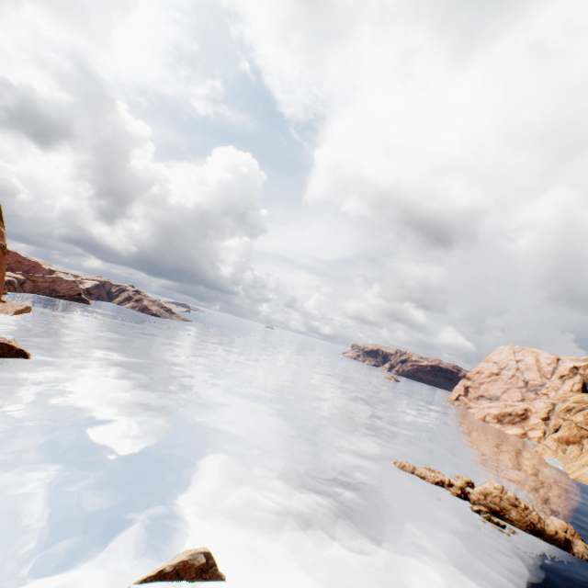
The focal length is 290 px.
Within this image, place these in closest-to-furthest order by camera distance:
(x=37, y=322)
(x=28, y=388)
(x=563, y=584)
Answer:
(x=563, y=584) → (x=28, y=388) → (x=37, y=322)

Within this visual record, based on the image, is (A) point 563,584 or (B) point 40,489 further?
(A) point 563,584

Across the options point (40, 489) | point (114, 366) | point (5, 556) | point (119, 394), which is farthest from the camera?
point (114, 366)

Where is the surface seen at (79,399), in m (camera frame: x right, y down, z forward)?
(-21.15, 10.37, 28.98)

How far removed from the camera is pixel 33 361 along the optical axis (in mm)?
35812

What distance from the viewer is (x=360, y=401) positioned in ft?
219

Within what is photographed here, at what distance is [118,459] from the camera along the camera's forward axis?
2106cm

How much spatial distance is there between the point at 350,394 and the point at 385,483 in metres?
43.1

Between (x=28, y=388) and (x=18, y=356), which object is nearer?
(x=28, y=388)

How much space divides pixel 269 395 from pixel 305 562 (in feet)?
111

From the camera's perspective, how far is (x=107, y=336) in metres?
61.4

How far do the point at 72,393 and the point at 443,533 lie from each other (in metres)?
35.9

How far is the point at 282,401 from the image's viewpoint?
48156mm

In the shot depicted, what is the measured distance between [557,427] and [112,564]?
83.7 m

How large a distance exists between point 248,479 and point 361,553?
928 cm

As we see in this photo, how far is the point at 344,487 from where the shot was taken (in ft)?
84.9

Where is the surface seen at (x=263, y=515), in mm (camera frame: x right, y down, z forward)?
(-2025, 14598, 19344)

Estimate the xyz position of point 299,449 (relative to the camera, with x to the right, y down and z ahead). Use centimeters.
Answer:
(54, 1654, 3122)

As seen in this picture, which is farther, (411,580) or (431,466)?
(431,466)

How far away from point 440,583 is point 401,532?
416 centimetres

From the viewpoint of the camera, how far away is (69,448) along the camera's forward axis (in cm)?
2081

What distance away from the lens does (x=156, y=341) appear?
71.7 m

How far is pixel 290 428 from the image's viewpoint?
1453 inches
